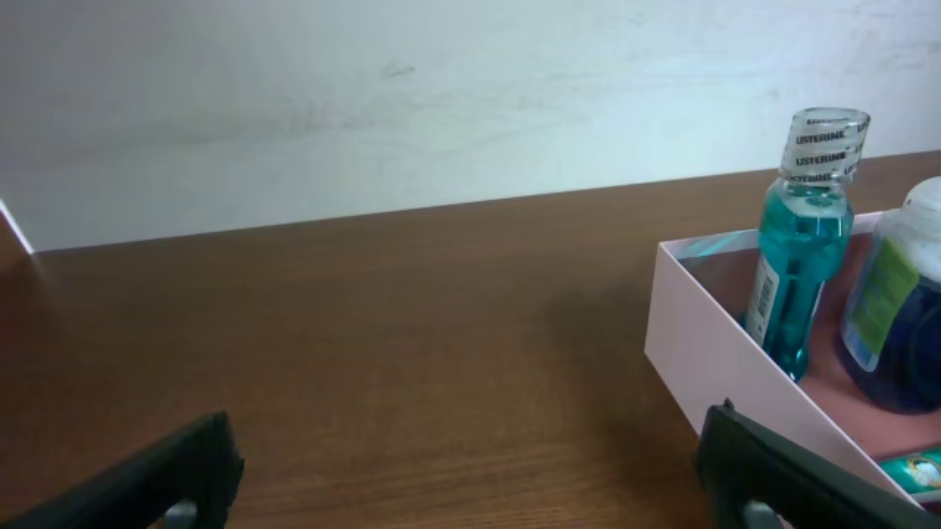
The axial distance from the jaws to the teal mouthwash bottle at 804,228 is 0.152 meters.
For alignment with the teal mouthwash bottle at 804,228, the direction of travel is right.
